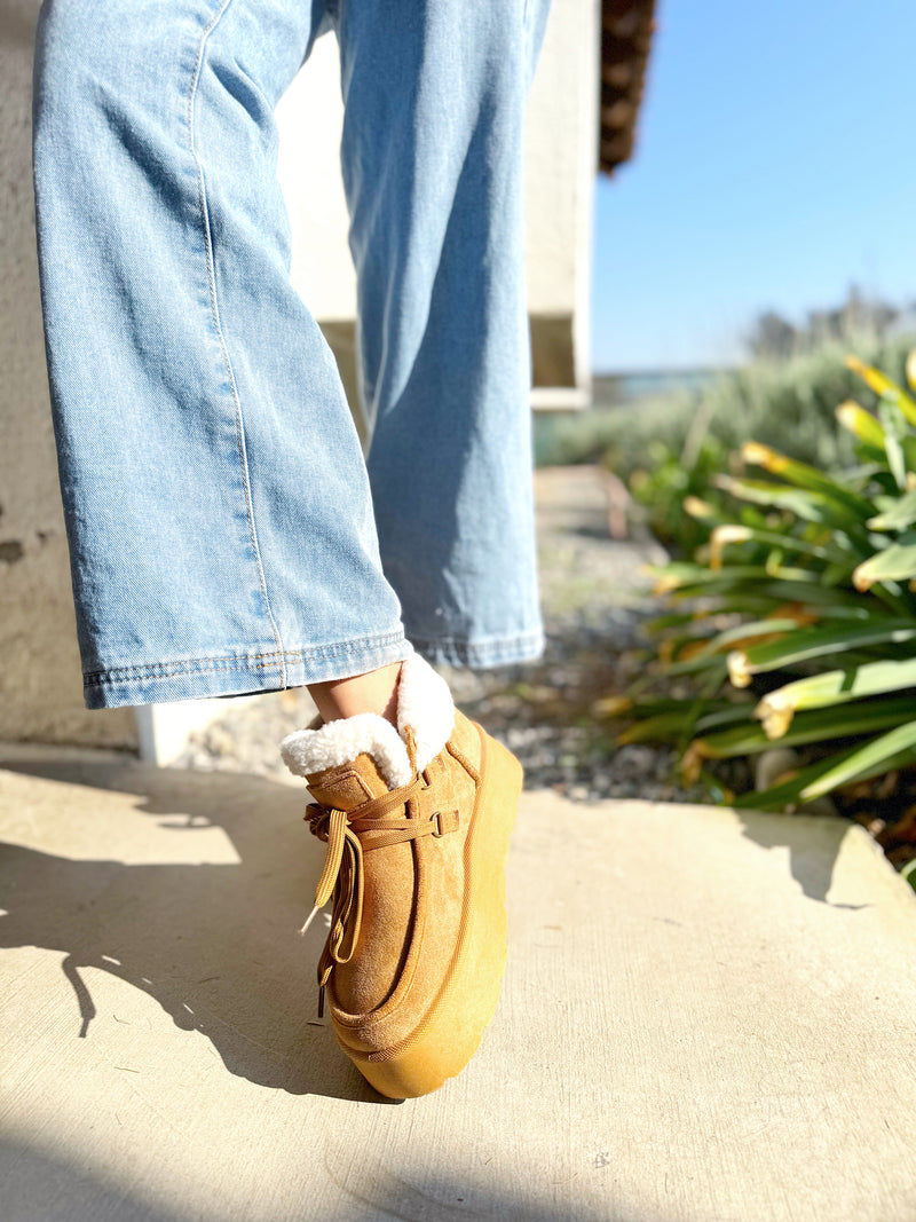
[request] The boot sole located at [474, 951] is how far from the suede upper located at [403, 896], in centimetres? Tell me briefly.
[reply] Roughly 6 cm.
[request] I want to know how far the tan suede boot located at [409, 880] is from the wide-leg jean hem located at [239, 671]. Give it in centimetres. Tell me briefly.
[reply] Close to 17 cm.
[request] please estimate depth for the boot sole
Give it in centimetres. Tell me briefly.
[reply] Roughly 72 cm from the viewpoint.
